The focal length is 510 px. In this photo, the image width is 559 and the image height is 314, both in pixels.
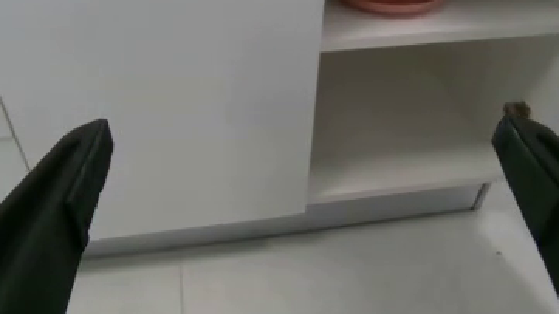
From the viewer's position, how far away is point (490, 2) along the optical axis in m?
0.745

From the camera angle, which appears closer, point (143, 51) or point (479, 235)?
point (143, 51)

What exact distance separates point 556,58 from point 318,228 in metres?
0.465

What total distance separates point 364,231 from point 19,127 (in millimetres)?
590

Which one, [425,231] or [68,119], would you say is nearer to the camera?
[68,119]

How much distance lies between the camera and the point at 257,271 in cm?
85.5

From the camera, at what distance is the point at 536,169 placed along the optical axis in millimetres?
112

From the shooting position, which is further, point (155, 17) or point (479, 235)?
point (479, 235)

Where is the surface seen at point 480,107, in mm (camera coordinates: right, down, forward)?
(368, -90, 938)

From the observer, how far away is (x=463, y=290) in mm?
843

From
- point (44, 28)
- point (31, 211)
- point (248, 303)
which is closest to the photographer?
point (31, 211)

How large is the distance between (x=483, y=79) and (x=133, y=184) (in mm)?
635

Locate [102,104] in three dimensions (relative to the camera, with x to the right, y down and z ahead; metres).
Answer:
(-0.215, -0.064, 0.616)

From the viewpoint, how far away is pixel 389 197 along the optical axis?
91.1 cm

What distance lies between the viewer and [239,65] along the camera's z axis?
0.620 m

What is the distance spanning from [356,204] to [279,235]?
148 mm

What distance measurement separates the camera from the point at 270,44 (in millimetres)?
612

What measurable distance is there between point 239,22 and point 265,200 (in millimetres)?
293

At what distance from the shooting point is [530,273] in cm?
87.1

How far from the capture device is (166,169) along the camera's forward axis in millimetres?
697

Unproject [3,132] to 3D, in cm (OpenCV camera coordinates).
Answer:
(-34.0, -3.0, 61.9)

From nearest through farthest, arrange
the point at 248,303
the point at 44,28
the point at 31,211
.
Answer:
the point at 31,211 → the point at 44,28 → the point at 248,303

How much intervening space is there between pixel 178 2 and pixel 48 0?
134 millimetres
